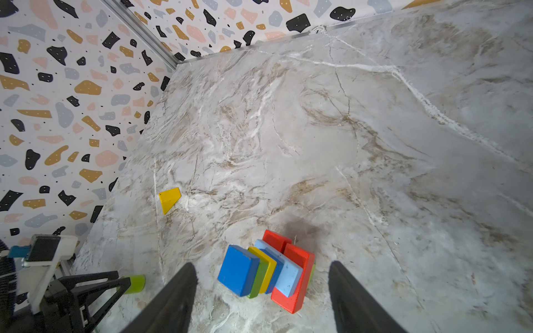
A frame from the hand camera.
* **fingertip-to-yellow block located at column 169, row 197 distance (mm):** 381
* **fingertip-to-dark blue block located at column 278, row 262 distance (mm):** 118
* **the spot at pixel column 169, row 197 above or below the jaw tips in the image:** above
